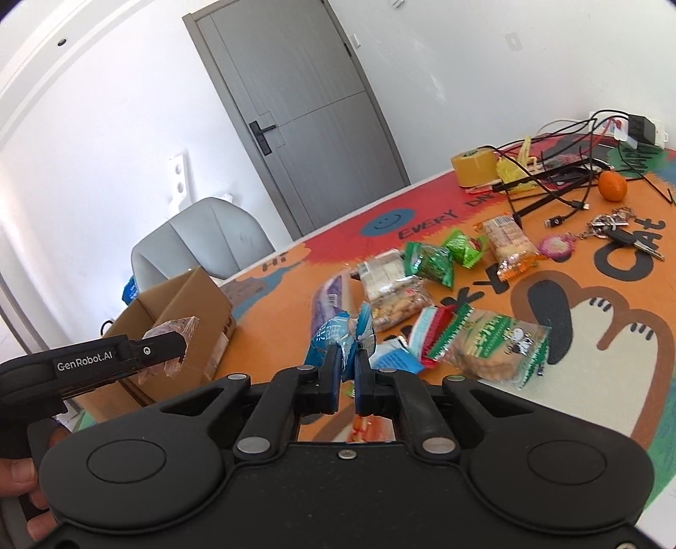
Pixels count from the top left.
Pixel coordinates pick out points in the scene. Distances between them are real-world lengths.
I want to know how far point column 297, row 189 is from point column 203, row 142. Roughly is fine.
Answer:
2 feet
is point column 238, row 168 further away than 7 feet from cam
(A) No
(B) Yes
Answer:
A
Give the depth of point column 111, row 294 relative to the camera.
(A) 12 feet
(B) 6 feet
Answer:
B
